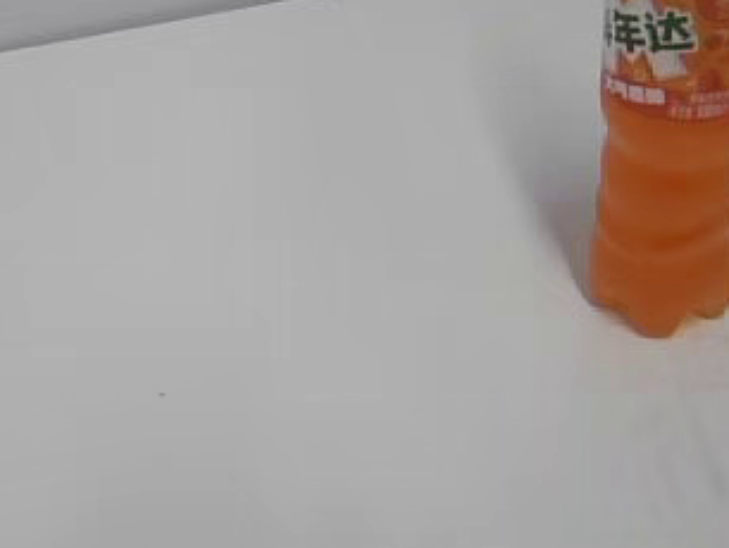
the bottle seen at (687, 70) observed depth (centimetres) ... 40.8
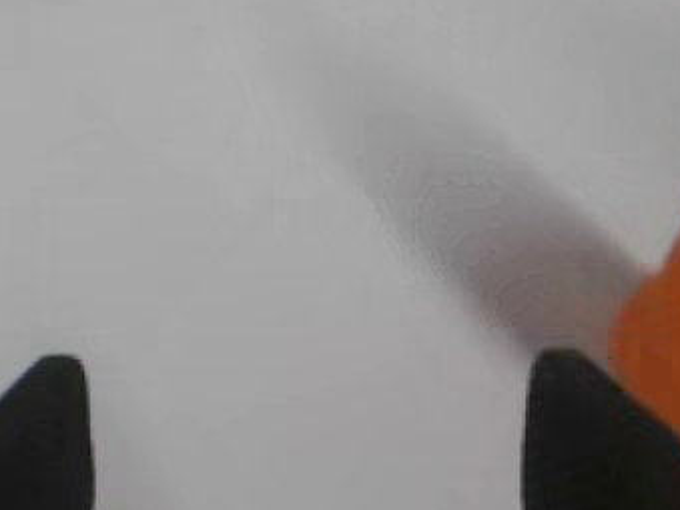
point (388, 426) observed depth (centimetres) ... 29.6
